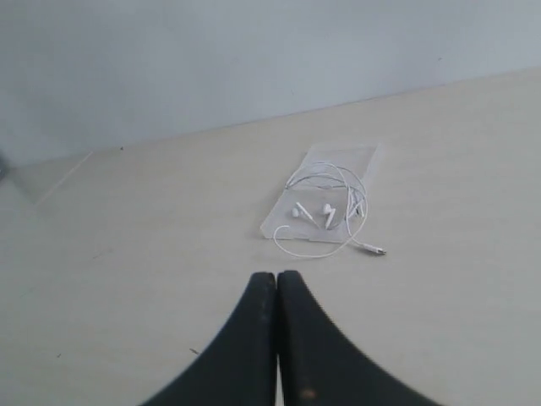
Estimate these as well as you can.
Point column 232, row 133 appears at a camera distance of 81 cm.
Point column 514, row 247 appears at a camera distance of 38 cm.
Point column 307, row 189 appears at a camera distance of 57 cm.
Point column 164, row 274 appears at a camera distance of 55 cm.
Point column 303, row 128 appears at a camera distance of 72 cm.
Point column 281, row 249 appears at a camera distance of 50 cm.
